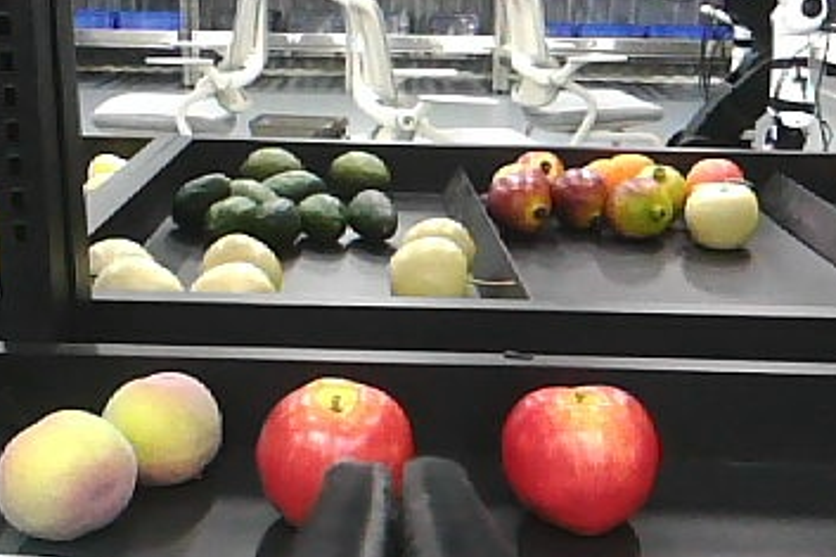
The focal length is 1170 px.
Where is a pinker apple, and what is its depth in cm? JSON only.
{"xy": [579, 444], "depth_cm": 70.2}
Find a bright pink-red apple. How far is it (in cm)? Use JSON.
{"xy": [328, 423], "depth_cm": 69.9}
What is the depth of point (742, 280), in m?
1.252
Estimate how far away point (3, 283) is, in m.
0.850
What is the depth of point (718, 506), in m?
0.769
